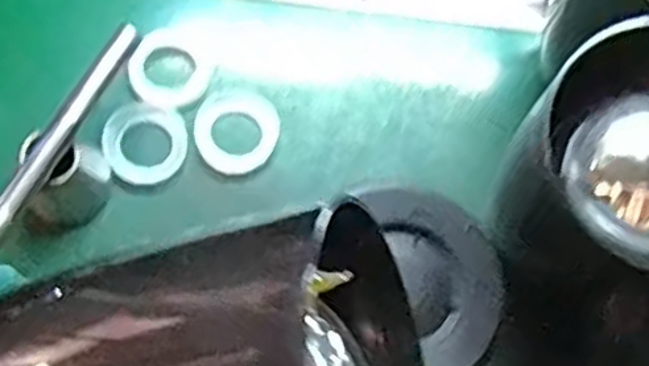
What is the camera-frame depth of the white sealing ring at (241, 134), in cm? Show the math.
Edge pixels: (192, 132), (280, 132)
Actual size parallel to the image plane ≈ 6.3 cm
Apparent size = 280 - 192 = 88 px
Focal length ≈ 830 px
Distance from the camera = focal length · actual size / apparent size = 830 · 6.3 / 88 = 59.4 cm
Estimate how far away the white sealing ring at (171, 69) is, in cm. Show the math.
Edge pixels: (127, 69), (215, 69)
Actual size parallel to the image plane ≈ 6.3 cm
Apparent size = 215 - 127 = 88 px
Distance from the camera = focal length · actual size / apparent size = 830 · 6.3 / 88 = 59.4 cm
